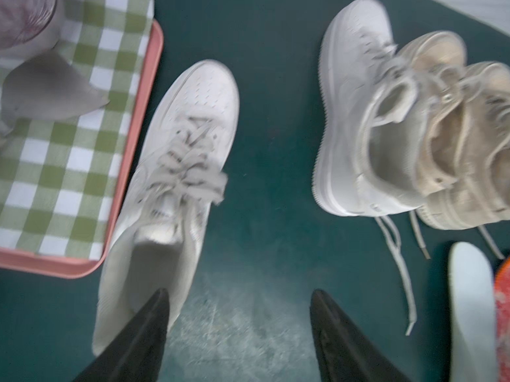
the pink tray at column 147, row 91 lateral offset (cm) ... left 11.4
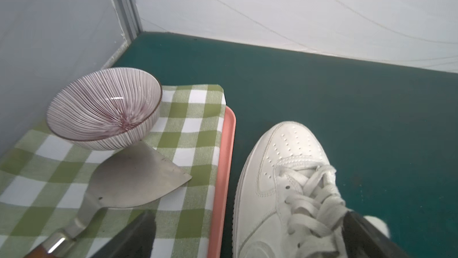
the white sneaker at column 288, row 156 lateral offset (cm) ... right 3.6
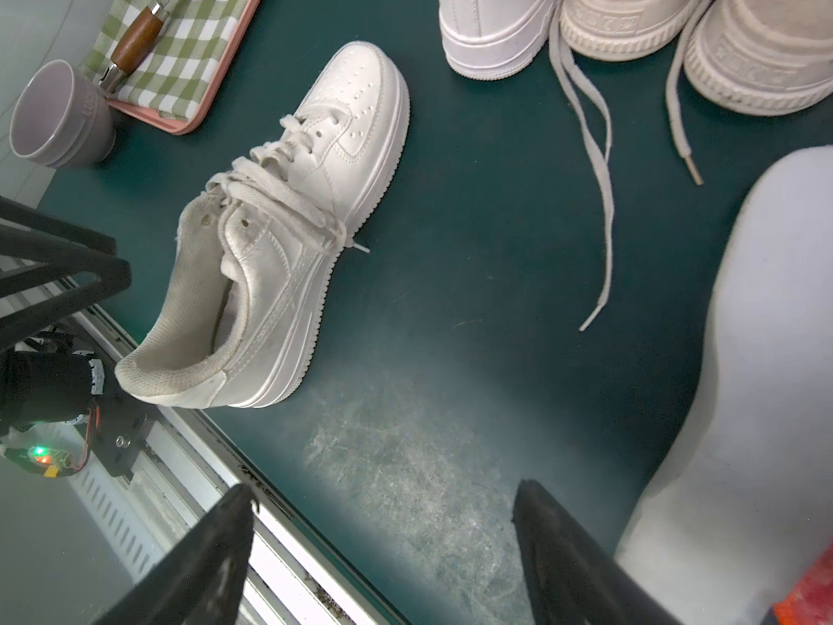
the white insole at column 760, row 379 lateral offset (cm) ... right 18.3
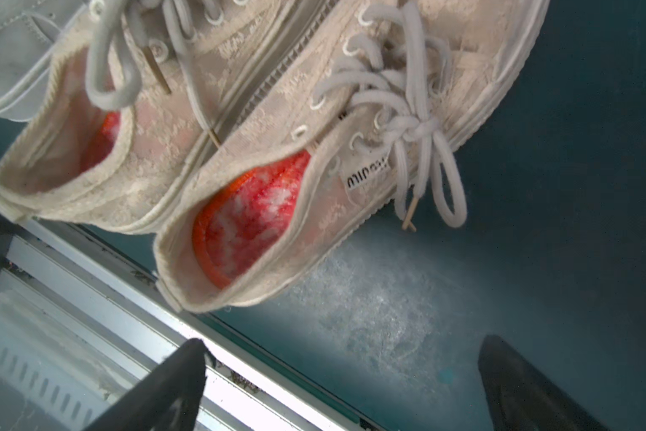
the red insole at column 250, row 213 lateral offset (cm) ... left 4.0
